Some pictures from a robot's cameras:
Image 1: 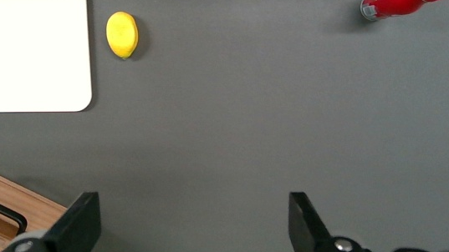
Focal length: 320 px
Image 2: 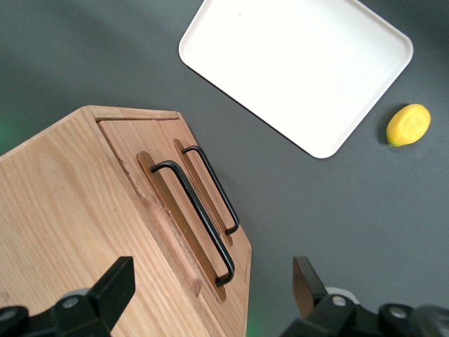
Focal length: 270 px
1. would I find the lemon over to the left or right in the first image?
left
